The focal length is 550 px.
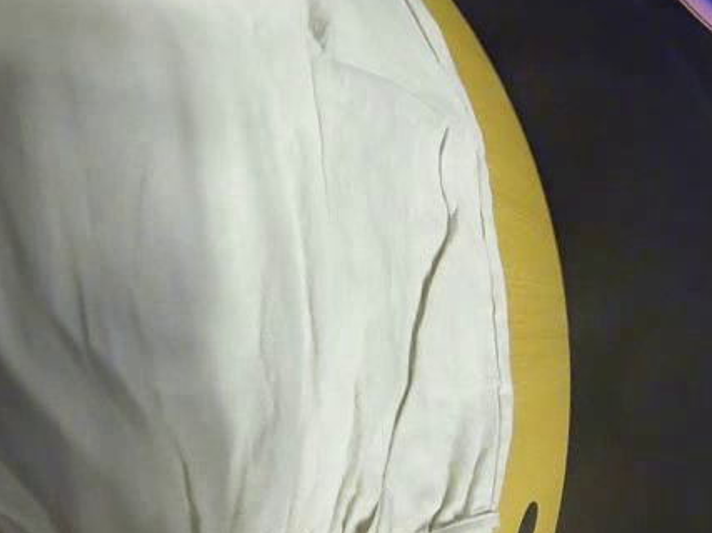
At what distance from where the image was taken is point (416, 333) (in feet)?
0.788

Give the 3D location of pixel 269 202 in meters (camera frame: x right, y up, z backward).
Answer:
(-0.027, 0.023, -0.175)

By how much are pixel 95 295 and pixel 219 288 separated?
3.9 cm

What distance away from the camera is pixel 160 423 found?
0.428 ft

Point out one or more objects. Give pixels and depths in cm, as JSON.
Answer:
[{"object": "pale trousers", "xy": [109, 220], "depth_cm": 12.8}]

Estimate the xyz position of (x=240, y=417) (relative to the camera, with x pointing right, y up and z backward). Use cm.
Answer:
(-3.3, -5.1, -15.3)

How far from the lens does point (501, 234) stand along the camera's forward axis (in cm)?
36.9

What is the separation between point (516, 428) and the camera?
375mm

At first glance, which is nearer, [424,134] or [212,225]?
[212,225]

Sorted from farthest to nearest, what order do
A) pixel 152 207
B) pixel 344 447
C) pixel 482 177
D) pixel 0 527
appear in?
pixel 482 177, pixel 344 447, pixel 152 207, pixel 0 527

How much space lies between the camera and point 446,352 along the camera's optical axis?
26.2cm

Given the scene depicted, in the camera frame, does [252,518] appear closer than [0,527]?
No

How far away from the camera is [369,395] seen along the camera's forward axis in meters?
0.208

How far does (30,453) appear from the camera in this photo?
0.099 m

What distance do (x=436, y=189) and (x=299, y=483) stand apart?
176mm

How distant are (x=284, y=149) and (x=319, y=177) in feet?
0.064

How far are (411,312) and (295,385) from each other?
0.082 meters

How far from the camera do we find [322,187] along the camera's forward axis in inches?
7.87
